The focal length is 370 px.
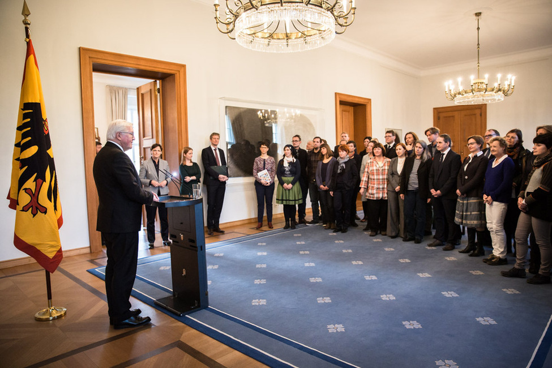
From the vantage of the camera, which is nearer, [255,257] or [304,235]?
[255,257]

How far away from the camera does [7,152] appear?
4.38 meters

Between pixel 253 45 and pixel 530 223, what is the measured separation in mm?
3488

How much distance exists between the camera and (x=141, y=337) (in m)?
2.65

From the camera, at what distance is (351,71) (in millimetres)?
9164

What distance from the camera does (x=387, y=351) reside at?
238 cm

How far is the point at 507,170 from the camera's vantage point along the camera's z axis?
3.93 metres

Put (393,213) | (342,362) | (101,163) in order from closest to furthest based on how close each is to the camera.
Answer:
1. (342,362)
2. (101,163)
3. (393,213)

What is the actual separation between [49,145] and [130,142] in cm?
92

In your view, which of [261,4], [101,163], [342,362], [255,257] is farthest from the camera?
[255,257]

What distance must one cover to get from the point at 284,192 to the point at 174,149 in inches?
77.8

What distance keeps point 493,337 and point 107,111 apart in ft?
29.7

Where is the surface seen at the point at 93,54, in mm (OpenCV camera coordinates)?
(-2438, -1733, 4945)

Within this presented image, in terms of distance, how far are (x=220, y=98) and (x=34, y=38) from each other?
108 inches

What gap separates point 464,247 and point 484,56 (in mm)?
7641

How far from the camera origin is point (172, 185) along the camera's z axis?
6156 mm

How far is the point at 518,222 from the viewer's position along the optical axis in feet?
12.1

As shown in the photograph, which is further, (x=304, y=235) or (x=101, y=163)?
(x=304, y=235)

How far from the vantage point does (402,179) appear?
5262mm

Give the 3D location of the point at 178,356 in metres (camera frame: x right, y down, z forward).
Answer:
(-0.63, 1.11, 2.38)

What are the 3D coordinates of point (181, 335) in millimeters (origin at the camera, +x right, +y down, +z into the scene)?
(-681, 1090, 2670)

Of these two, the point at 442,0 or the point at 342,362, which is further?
the point at 442,0

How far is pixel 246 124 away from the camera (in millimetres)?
6852
